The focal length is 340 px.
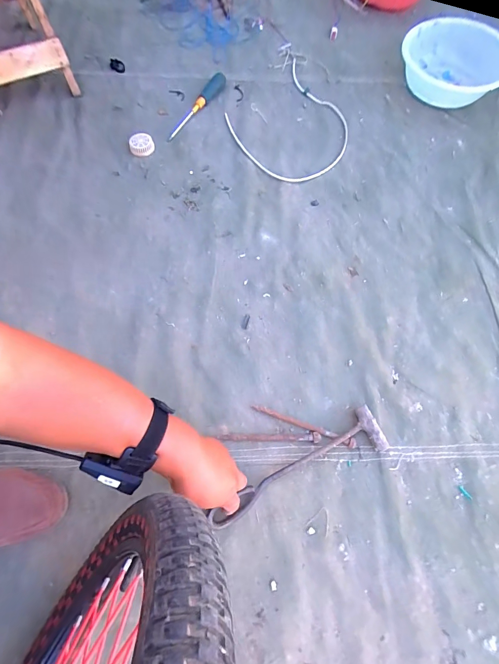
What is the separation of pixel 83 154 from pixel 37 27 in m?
0.44

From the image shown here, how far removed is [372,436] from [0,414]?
19.06 inches

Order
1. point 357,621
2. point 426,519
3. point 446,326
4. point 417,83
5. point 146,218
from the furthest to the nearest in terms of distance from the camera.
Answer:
point 417,83 > point 146,218 > point 446,326 > point 426,519 > point 357,621

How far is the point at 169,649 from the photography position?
0.550 feet

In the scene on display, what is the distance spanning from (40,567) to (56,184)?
707mm

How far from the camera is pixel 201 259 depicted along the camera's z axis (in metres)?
0.68

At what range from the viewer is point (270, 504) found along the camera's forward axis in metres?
0.52

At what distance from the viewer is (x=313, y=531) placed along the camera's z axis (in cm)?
50.9

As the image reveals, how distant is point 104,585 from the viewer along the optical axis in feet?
1.29

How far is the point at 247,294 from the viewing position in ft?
2.16

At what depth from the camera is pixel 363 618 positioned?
1.535ft

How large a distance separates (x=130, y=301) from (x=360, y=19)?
2.948ft

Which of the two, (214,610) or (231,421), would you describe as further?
(231,421)

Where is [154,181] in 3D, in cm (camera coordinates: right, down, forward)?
(-21.0, -33.1, 74.9)

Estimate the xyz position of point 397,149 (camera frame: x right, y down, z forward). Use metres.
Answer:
(0.322, -0.398, 0.740)

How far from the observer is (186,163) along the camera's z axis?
0.77 m

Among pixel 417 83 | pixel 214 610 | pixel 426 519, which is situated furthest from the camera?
pixel 417 83

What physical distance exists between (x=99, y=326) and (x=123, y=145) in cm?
45.9

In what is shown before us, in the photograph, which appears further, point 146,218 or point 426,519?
point 146,218

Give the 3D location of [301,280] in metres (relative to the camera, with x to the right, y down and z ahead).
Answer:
(0.101, -0.100, 0.658)

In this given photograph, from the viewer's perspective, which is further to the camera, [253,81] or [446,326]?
[253,81]

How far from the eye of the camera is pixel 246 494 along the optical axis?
512mm

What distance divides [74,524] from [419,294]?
69.6 centimetres
